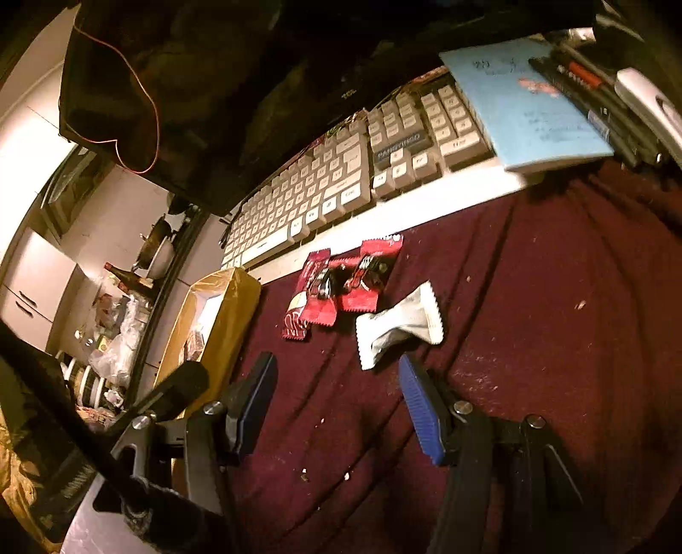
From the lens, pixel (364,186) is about 21 centimeters away.
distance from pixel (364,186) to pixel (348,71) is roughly 14 centimeters
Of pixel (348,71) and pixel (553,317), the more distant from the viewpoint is pixel (348,71).
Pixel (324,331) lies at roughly 20 centimeters from the camera.
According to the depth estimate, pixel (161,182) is 38 centimeters from the camera.
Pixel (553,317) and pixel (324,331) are 15 centimeters apart.
